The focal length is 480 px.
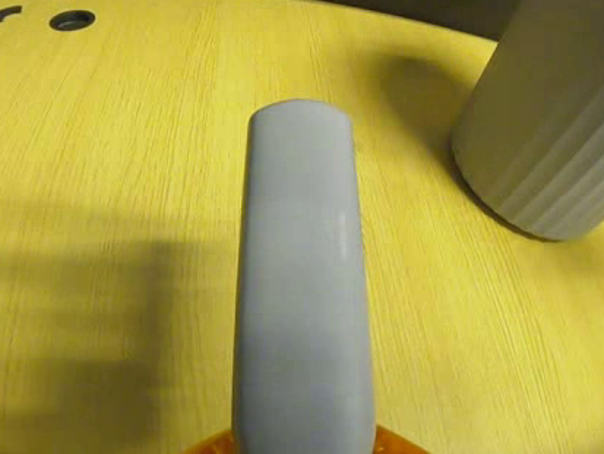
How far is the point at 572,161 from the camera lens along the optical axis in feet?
1.027

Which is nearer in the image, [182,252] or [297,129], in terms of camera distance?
[297,129]

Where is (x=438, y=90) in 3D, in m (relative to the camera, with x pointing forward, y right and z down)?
(0.526, 0.164, -0.187)

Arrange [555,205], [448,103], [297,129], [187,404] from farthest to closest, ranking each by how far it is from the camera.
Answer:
[448,103] > [555,205] > [187,404] > [297,129]

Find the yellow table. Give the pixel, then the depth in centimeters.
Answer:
(32, 267), 27.2 centimeters

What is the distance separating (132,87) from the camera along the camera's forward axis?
0.407 meters

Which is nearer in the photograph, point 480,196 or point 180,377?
point 180,377

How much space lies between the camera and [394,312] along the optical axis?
1.036 ft

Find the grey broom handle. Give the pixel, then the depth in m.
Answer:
[300,267], 0.125 m

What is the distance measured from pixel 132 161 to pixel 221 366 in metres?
0.194

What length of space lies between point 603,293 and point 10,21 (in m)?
0.744

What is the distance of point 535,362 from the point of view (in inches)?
12.20

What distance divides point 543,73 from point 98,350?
36.8 cm

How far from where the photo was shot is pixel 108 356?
0.818ft

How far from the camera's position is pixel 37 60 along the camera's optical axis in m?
0.406

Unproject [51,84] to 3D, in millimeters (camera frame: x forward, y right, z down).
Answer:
(387, -243, -155)

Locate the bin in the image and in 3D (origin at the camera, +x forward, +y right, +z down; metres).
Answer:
(595, 106), at (0.270, 0.205, -0.094)

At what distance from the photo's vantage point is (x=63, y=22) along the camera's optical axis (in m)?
0.461

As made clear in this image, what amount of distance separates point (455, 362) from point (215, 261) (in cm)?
18.2

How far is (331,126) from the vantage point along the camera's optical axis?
15.3 centimetres
